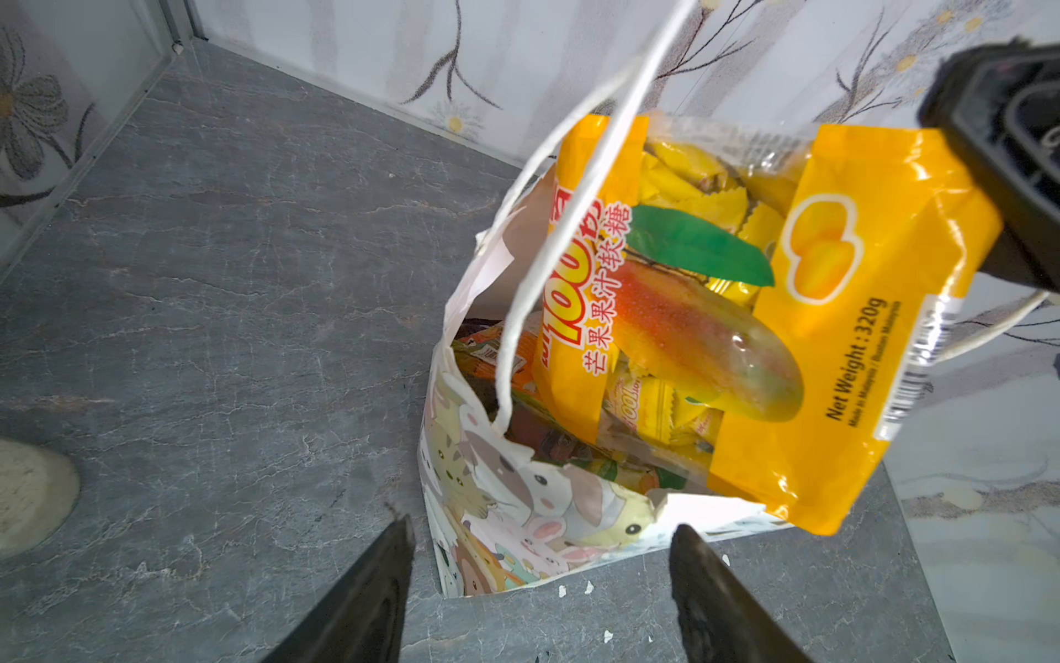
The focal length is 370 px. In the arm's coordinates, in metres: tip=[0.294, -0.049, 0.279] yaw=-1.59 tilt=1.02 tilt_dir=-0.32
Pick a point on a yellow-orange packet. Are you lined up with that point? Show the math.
Yellow-orange packet: at (892, 226)
Going straight down, the gripper lands at: (400, 541)
Offset right in the image ≈ 0.084 m
Offset up in the image ≈ 0.075 m
Image right, in the arm's axes = (cos(yaw), sin(yaw)) = (cos(-1.59), sin(-1.59)) = (-0.019, -1.000)
Image up, in the arm's axes = (-sin(yaw), cos(yaw)) = (1.000, -0.019)
Move = offset right × image right + offset up × image up = 0.084 × (-0.019, -1.000) + 0.075 × (1.000, -0.019) = (0.073, -0.085) m
Goal = tip + move = (0.294, -0.049) + (0.073, -0.085) = (0.367, -0.134) m
Distance to move = √(0.073² + (-0.085)²) = 0.112 m
Lined up (within 0.02 m)? 0.112 ≥ 0.02, so no
